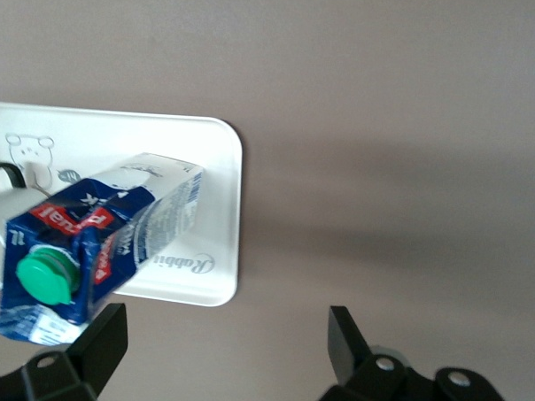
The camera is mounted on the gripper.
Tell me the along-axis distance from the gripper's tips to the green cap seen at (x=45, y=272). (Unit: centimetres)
Estimated 2.2 centimetres.
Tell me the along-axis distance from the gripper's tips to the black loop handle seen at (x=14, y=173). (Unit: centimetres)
Estimated 21.9 centimetres.
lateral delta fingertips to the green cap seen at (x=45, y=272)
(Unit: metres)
Best guess: 0.101 metres left.
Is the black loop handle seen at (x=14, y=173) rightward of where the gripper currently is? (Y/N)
N
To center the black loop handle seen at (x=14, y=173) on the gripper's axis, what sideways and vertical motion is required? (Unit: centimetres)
Go 25.0 centimetres left and 5.4 centimetres up.
